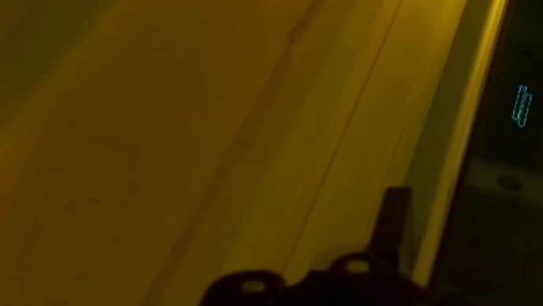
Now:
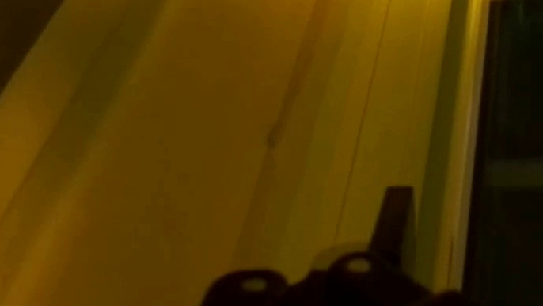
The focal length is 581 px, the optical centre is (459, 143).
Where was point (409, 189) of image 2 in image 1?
on the gripper
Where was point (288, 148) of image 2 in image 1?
[306, 48]
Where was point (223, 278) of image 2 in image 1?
on the gripper
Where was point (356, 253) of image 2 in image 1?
on the gripper
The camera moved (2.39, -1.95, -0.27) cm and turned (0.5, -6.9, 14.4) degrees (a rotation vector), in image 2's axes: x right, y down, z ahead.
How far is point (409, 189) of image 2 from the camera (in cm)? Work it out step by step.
Same point in image 1: it moves with the camera, so can't triangulate
Depth by eye ≈ 15.2 cm
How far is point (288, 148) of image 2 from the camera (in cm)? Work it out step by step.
Same point in image 1: (306, 48)
Lens distortion: small
Without the rotation = (306, 48) rotated by (-0.5, 6.9, -14.4) degrees = (361, 87)
Disparity in x = 361 - 288 = 73 px
Pixels from centre = 361 - 459 = -98 px
Depth = (focal length · move right - pixels from centre · move ahead) / disparity = (581 · 2.39 - (-98) · (-0.27)) / 73 = (1388.59 - 26.46) / 73 = 1362.13 / 73 = 18.7 cm
